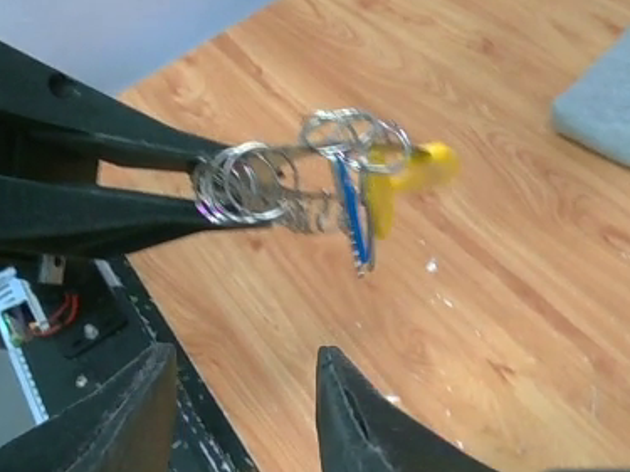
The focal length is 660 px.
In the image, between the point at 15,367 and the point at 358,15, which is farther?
the point at 358,15

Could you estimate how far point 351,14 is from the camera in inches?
33.60

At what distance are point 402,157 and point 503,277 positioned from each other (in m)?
0.401

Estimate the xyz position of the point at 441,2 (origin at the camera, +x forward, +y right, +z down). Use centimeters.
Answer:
(82.8, 15.3, -28.5)

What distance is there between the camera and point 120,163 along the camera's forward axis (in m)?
0.238

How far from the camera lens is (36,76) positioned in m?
0.197

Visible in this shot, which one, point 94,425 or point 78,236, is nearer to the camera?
point 94,425

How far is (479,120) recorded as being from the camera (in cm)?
69.5

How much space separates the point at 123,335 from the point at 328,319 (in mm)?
199

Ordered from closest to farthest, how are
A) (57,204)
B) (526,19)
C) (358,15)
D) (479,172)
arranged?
(57,204) < (479,172) < (526,19) < (358,15)

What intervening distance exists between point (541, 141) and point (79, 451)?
64.0cm

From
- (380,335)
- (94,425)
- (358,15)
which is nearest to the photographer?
(94,425)

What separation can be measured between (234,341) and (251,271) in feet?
0.254

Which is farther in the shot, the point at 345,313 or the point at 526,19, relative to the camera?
the point at 526,19

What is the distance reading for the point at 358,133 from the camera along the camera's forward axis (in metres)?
0.203

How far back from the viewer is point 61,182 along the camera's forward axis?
231 mm

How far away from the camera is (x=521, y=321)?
1.788ft

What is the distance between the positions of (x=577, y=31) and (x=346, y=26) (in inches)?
10.52

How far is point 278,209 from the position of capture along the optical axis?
204mm

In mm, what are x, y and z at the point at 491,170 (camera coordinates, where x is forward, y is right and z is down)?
(650, 170, -63)

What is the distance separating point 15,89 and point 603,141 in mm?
553

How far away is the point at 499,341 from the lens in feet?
1.764

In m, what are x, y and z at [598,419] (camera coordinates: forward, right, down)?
(0.484, 0.208, 0.135)
